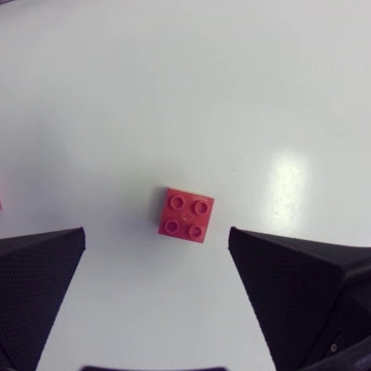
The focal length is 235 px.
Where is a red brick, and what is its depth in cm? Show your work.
Position in the image: (186, 214)
Opposite edges: (162, 210), (208, 221)
Size in the image = sqrt((208 - 162)^2 + (221 - 210)^2) = 47 px
True size: about 3.2 cm
Depth = focal length * true size / size in the image = 235 * 3.2 / 47 = 16.0 cm
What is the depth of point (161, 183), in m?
0.173
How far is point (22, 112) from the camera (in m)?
0.181
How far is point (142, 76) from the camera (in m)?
0.175
